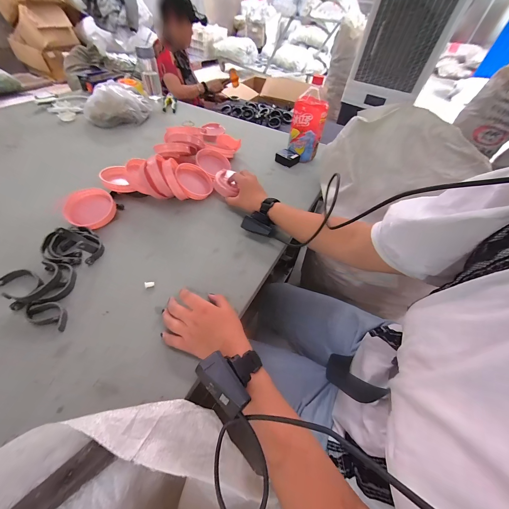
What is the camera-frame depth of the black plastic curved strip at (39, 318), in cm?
35.1
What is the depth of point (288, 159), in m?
0.711
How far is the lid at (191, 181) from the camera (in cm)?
56.3
